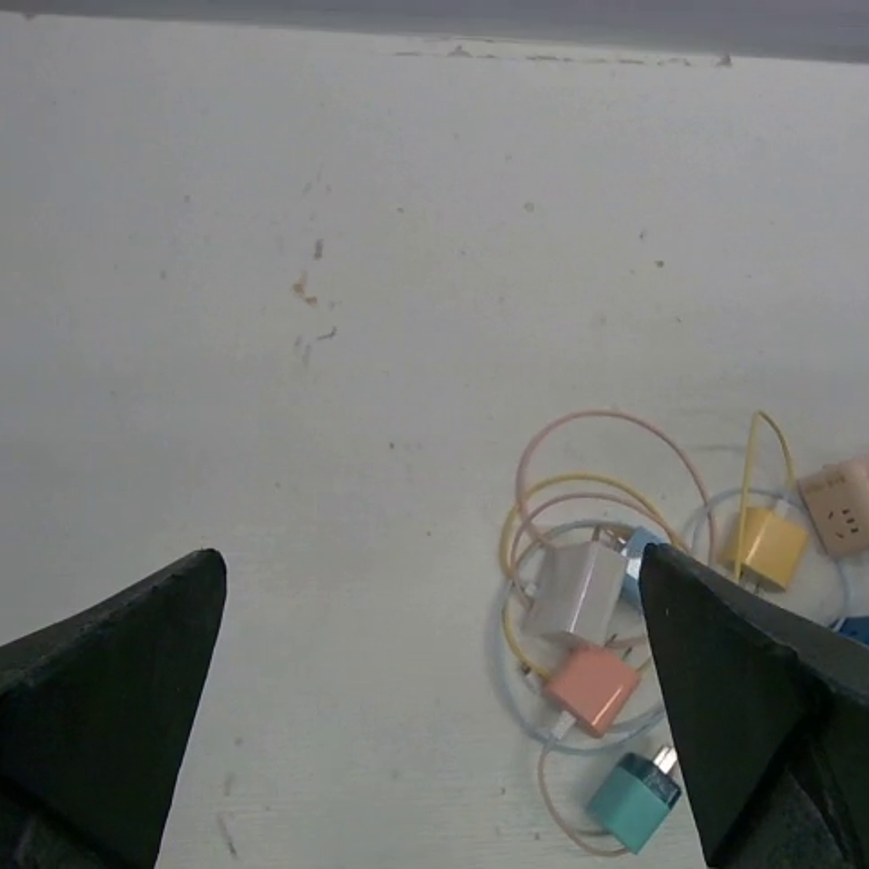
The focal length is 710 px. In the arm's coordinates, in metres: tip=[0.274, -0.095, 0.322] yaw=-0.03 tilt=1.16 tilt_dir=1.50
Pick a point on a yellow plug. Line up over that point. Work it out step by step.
Yellow plug: pixel (773, 538)
Going straight down, the gripper lands at: (401, 634)
Offset right in the picture ≈ 0.238 m
Offset up in the picture ≈ 0.061 m
Picture right, in the arm's axes = (cos(yaw), sin(yaw)) = (cos(-0.03), sin(-0.03)) = (1.000, -0.030)
Picture up, in the arm's axes = (-sin(yaw), cos(yaw)) = (0.030, 1.000)
Move = offset right × picture right + offset up × picture up = 0.238 × (1.000, -0.030) + 0.061 × (0.030, 1.000) = (0.240, 0.054) m
Goal = tip + move = (0.274, -0.095) + (0.240, 0.054) = (0.514, -0.041) m
Distance to move = √(0.240² + 0.054²) = 0.246 m
Lined up already (within 0.02 m)? 0.246 ≥ 0.02, so no
